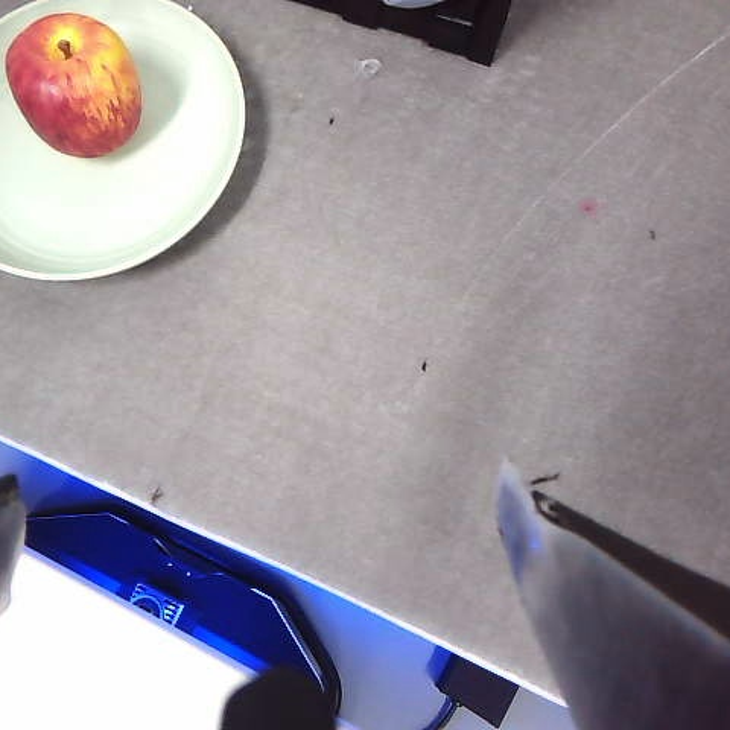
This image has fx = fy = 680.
In the wrist camera frame, the gripper points at the apple at (70, 75) by going up.
The lateral correction needed for the plate at (37, 212) is to the left.
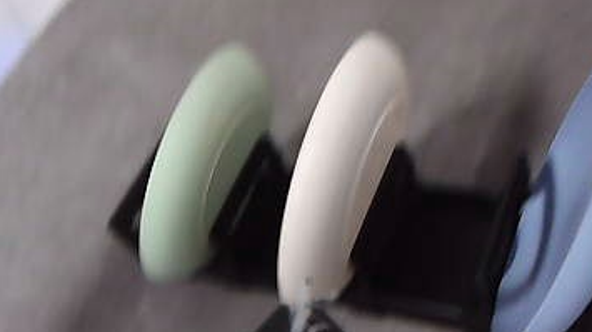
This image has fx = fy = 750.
The lateral correction needed for the green plate at (219, 119) is to the left.
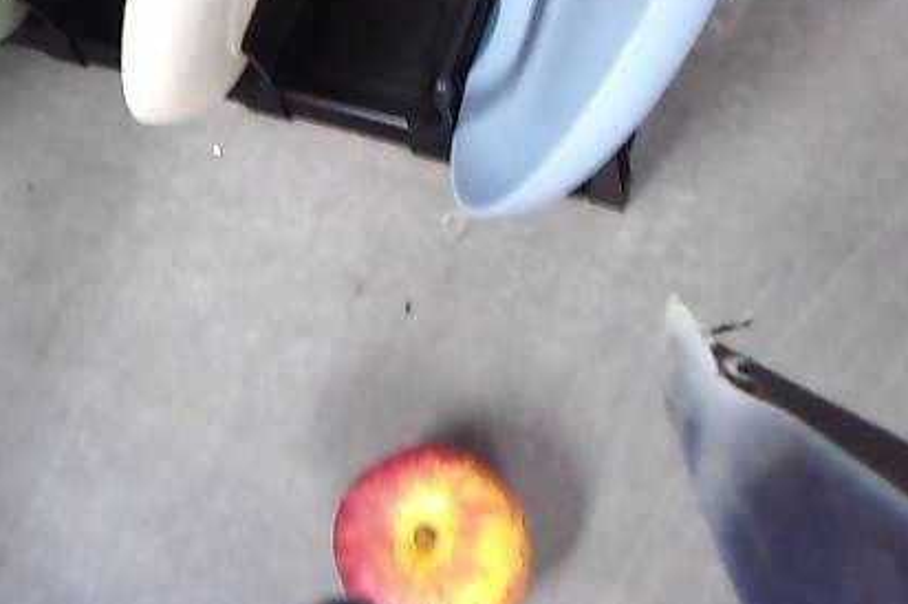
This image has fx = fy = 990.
The lateral correction needed for the apple at (433, 552) is to the right.
